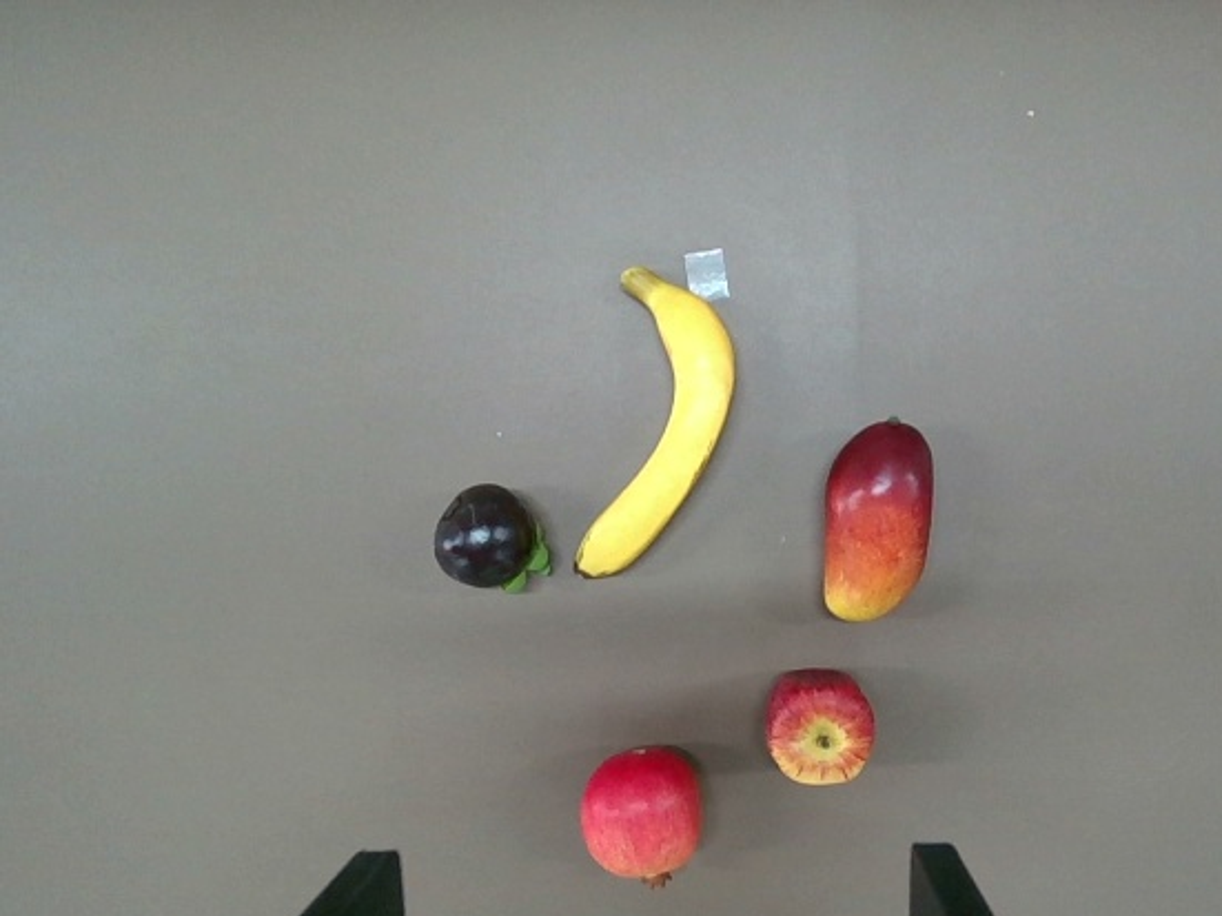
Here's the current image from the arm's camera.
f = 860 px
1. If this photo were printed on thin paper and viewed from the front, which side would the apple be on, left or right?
right
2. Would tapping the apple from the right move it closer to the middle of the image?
yes
